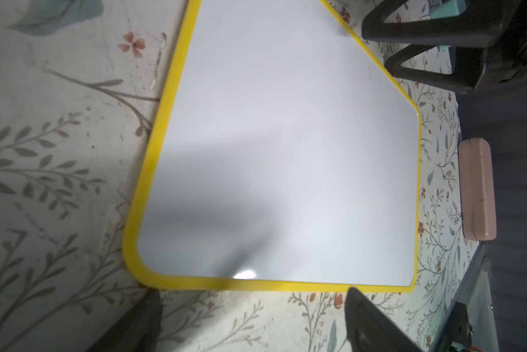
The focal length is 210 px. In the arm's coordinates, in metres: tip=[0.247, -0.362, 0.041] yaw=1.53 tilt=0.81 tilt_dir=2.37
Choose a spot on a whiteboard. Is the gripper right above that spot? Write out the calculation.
Whiteboard: pixel (275, 196)
Going straight down, the gripper lands at: (224, 281)
Gap right in the image ~ 0.034 m
Gap up in the image ~ 0.043 m
Image right, in the arm's axes = (cos(yaw), sin(yaw)) = (cos(1.53), sin(1.53)) = (0.041, 0.999)
Image up, in the arm's axes = (-sin(yaw), cos(yaw)) = (-0.999, 0.041)
Move = gap right * image right + gap up * image up = 0.034 * (0.041, 0.999) + 0.043 * (-0.999, 0.041) = (-0.042, 0.036) m
Goal = tip + move = (0.247, -0.362) + (-0.042, 0.036) = (0.205, -0.326) m
Length of the move = sqrt((-0.042)**2 + 0.036**2) = 0.055 m
Lined up (within 0.02 m)? 0.055 >= 0.02, so no
